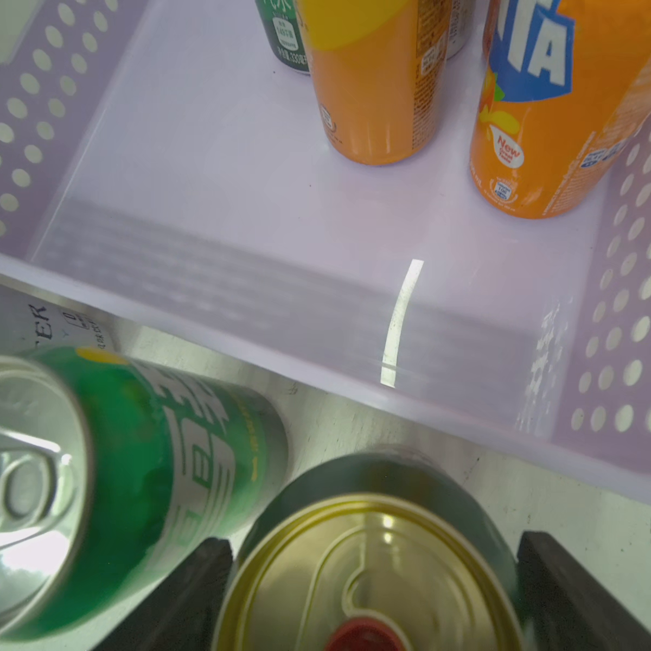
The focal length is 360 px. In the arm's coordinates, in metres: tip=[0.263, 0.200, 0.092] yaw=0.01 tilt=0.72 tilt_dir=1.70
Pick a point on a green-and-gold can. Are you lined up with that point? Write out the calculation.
Green-and-gold can: pixel (366, 563)
Spot straight below the gripper: (355, 548)
Gap right in the picture ≈ 0.005 m
Gap up in the picture ≈ 0.006 m (measured parallel to the ground, though from here the point appears below the landing spot)
Picture right, in the arm's axes = (cos(yaw), sin(yaw)) = (cos(0.01), sin(0.01)) = (1.000, 0.010)
Picture up, in the arm's axes = (-sin(yaw), cos(yaw)) = (-0.010, 1.000)
Move = gap right * picture right + gap up * picture up = 0.005 * (1.000, 0.010) + 0.006 * (-0.010, 1.000) = (0.005, 0.006) m
Goal = tip + move = (0.263, 0.200) + (0.005, 0.006) = (0.268, 0.206) m
Length of the move = sqrt(0.005^2 + 0.006^2) = 0.008 m
Lined up (within 0.02 m)? 0.008 < 0.02, so yes
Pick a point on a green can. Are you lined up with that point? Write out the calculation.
Green can: pixel (41, 485)
Spot straight below the gripper: (355, 548)
Gap right in the picture ≈ -0.060 m
Gap up in the picture ≈ 0.018 m
Picture right, in the arm's axes = (cos(yaw), sin(yaw)) = (cos(0.01), sin(0.01)) = (1.000, 0.010)
Picture up, in the arm's axes = (-sin(yaw), cos(yaw)) = (-0.010, 1.000)
Move = gap right * picture right + gap up * picture up = -0.060 * (1.000, 0.010) + 0.018 * (-0.010, 1.000) = (-0.060, 0.017) m
Goal = tip + move = (0.263, 0.200) + (-0.060, 0.017) = (0.203, 0.217) m
Length of the move = sqrt((-0.060)^2 + 0.017^2) = 0.062 m
Lined up (within 0.02 m)? 0.062 >= 0.02, so no
